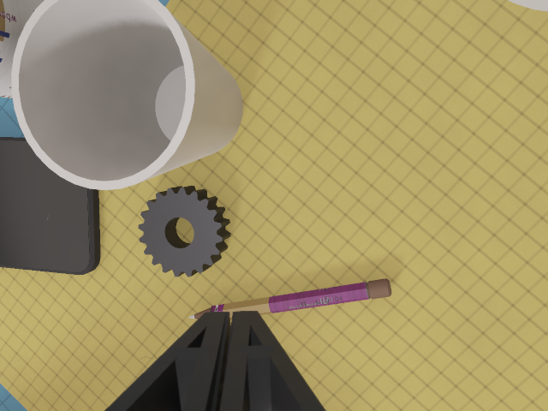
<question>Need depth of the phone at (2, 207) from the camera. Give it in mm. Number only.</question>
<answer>248</answer>
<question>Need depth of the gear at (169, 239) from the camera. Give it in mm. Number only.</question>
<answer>224</answer>
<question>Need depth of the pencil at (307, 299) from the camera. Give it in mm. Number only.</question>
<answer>213</answer>
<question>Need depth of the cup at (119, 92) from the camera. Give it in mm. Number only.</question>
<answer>199</answer>
